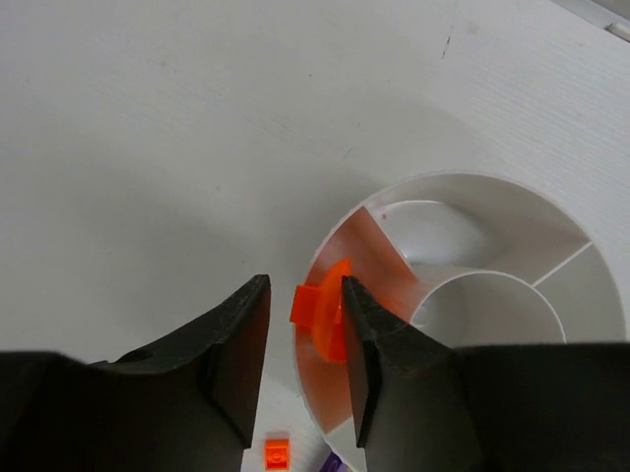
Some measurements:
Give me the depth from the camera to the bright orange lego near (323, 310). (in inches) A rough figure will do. Approx. 6 in.
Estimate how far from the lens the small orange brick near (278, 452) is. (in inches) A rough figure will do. Approx. 10 in.
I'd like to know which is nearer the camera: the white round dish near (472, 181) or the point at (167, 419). The point at (167, 419).
